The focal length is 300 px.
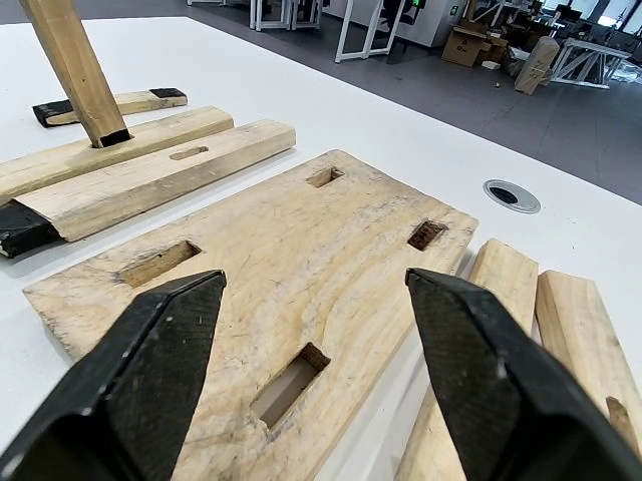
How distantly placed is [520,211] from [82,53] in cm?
37.6

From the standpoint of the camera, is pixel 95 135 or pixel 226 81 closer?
pixel 95 135

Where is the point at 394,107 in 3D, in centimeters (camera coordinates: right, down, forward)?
(11.3, -22.3, 45.0)

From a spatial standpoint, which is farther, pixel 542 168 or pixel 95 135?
pixel 542 168

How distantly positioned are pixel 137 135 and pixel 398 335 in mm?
249

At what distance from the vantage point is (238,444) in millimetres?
103

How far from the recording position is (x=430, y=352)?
8.6cm

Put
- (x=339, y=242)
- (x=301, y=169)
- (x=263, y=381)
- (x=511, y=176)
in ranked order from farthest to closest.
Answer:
1. (x=511, y=176)
2. (x=301, y=169)
3. (x=339, y=242)
4. (x=263, y=381)

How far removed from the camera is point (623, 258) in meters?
0.275

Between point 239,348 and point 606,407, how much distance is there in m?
0.177

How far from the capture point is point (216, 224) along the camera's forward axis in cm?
17.8

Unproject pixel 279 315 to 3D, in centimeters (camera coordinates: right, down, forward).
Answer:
(-1.8, 2.6, 14.1)

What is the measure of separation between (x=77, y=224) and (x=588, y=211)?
0.455 meters

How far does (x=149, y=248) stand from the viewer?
0.158 metres

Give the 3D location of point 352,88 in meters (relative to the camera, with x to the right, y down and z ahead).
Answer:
(0.054, -0.269, 0.481)

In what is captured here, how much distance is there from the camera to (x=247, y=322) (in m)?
0.136

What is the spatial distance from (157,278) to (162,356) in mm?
98

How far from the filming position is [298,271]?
0.163 m

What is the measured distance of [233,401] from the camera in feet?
0.369

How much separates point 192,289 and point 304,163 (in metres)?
0.187

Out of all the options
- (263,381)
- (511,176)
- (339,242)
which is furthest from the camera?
(511,176)

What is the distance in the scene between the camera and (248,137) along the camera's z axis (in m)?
0.269

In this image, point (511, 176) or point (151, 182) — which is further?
point (511, 176)
